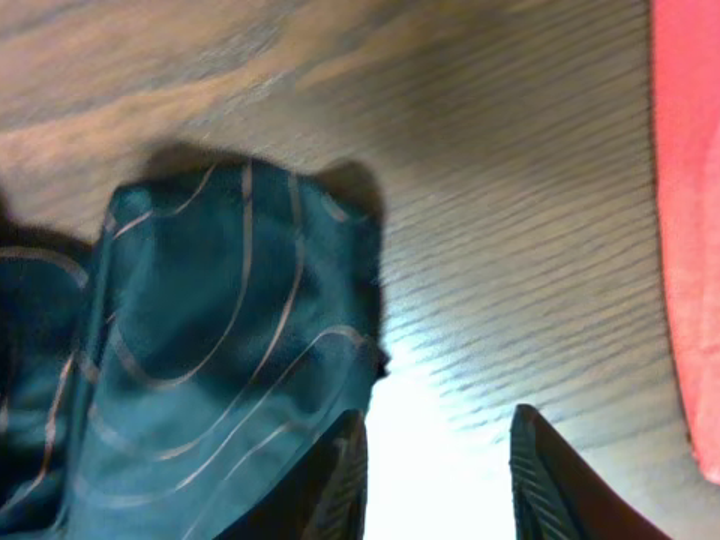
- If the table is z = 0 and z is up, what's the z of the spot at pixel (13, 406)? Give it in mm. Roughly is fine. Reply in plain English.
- It's 21 millimeters up.
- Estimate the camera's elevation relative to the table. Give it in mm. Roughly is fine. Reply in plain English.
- It's 175 millimeters up.
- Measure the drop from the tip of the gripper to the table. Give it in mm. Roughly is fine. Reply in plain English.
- The tips are 89 millimeters up.
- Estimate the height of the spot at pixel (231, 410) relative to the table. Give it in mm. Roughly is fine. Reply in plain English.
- Its height is 25 millimeters.
